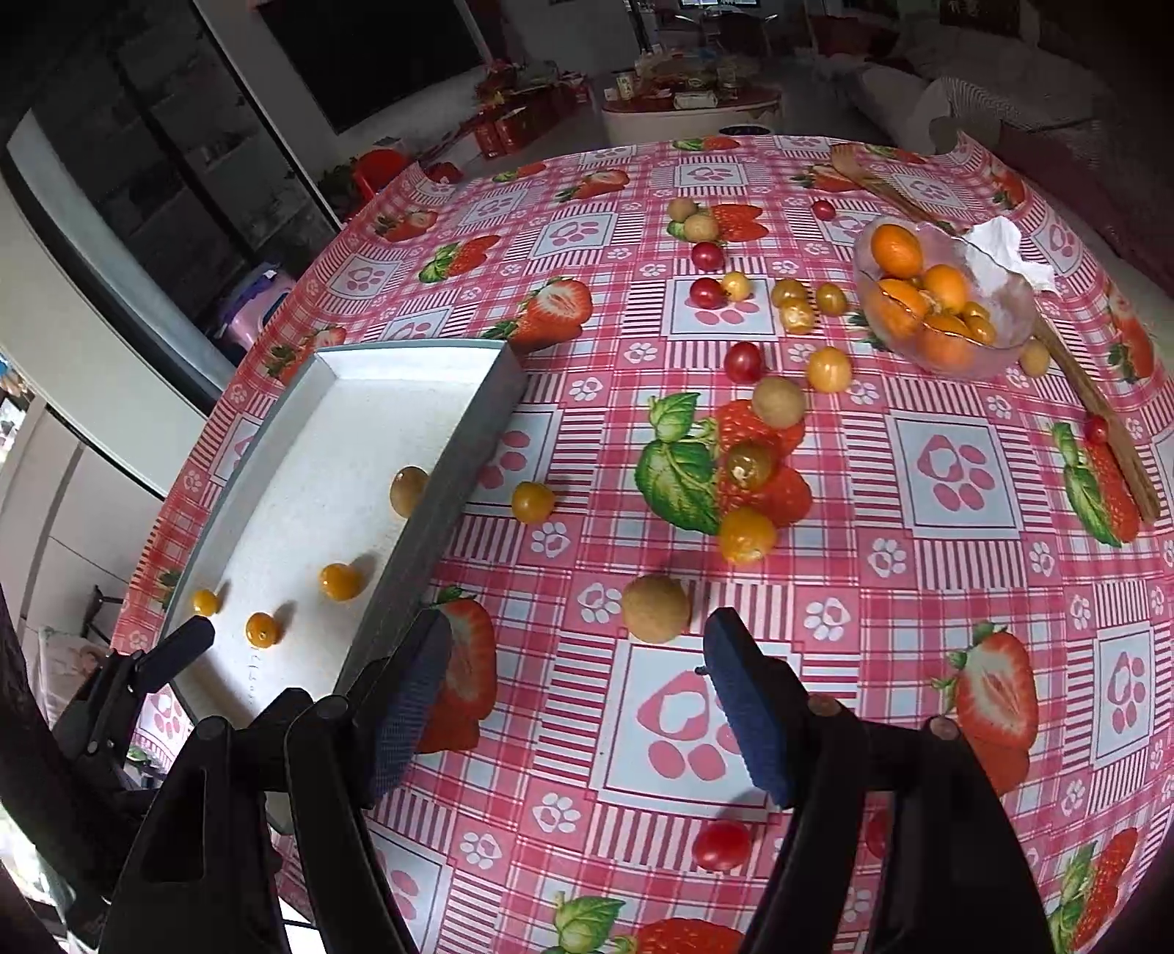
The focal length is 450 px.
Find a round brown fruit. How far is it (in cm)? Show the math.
Position in the image: (654, 604)
Opposite edges: (621, 609), (690, 609)
Apparent size = 690 - 621 = 69 px
Real size ≈ 2.7 cm
Depth = focal length × real size / apparent size = 450 × 2.7 / 69 = 17.6 cm
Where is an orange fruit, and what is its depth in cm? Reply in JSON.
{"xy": [894, 246], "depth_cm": 18.4}
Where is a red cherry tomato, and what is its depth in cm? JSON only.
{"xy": [723, 842], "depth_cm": 11.7}
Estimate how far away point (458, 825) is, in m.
0.158
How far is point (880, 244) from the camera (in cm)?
19.1
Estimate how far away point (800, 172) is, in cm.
33.8
